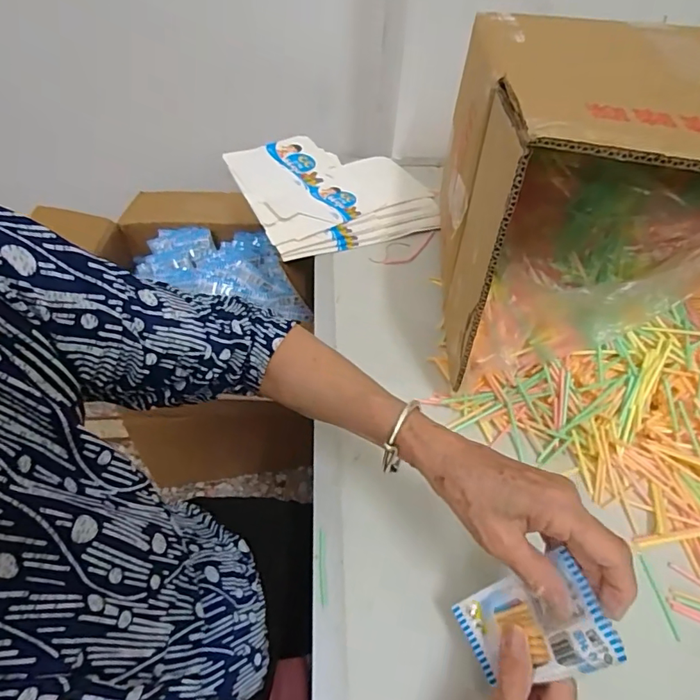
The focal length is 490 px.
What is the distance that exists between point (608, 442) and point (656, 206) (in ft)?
0.84

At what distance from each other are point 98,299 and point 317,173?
0.58 m

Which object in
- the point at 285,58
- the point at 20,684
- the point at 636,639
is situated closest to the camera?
the point at 20,684

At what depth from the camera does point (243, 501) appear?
23.68 inches

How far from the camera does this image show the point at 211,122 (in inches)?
44.90

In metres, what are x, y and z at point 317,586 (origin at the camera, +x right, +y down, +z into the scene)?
(-0.027, 0.194, 0.399)

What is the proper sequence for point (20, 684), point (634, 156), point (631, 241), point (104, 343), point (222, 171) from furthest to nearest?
point (222, 171)
point (631, 241)
point (634, 156)
point (104, 343)
point (20, 684)

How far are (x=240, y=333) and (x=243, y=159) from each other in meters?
0.51

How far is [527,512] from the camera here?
284 millimetres

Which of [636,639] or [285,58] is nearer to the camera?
[636,639]

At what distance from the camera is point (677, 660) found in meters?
0.37

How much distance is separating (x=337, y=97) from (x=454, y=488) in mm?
1021

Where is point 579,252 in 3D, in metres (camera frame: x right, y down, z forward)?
(0.245, -0.104, 0.520)

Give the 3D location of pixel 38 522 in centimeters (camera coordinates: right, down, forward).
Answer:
(-14.7, 8.1, 22.9)

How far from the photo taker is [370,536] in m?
0.43

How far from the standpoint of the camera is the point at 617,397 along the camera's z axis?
486 millimetres

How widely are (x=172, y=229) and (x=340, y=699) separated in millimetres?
790

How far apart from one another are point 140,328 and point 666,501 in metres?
0.47

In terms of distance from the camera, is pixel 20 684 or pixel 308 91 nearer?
pixel 20 684

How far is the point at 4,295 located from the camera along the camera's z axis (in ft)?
0.71

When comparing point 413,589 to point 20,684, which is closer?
point 20,684

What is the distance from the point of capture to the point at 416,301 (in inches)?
25.27

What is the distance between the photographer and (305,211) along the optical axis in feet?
2.33
